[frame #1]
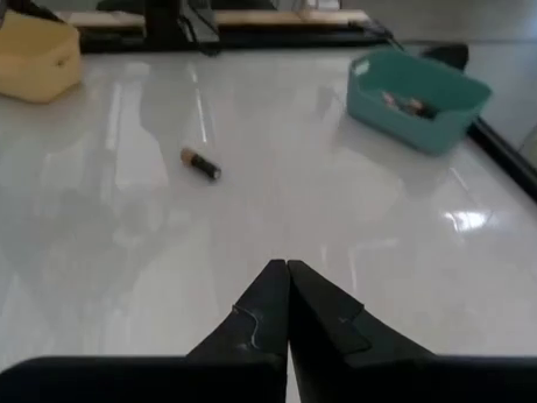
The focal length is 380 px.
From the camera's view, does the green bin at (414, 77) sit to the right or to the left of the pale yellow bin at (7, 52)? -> right
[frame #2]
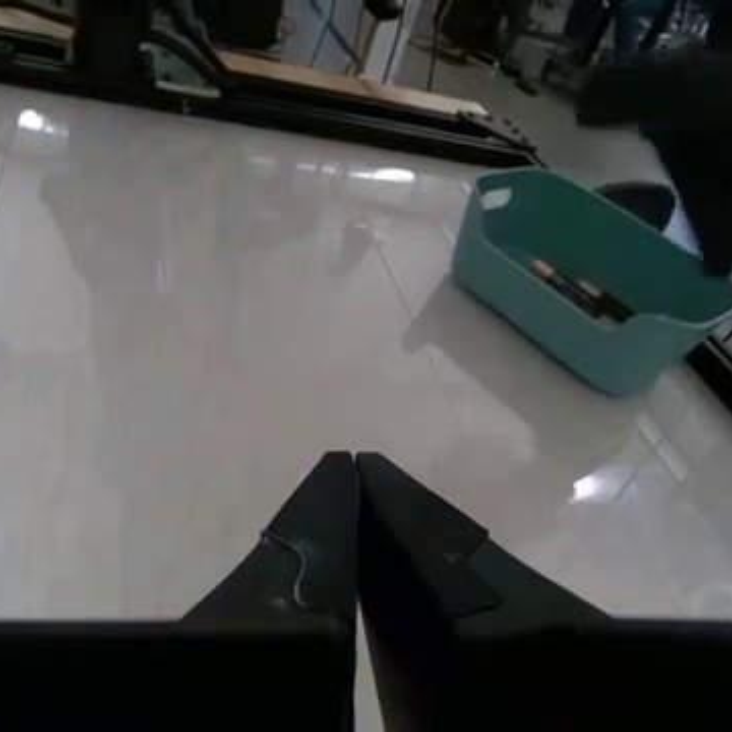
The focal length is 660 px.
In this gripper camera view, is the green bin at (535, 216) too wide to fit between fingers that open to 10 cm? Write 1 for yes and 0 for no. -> 1
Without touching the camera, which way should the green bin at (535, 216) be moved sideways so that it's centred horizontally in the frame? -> left
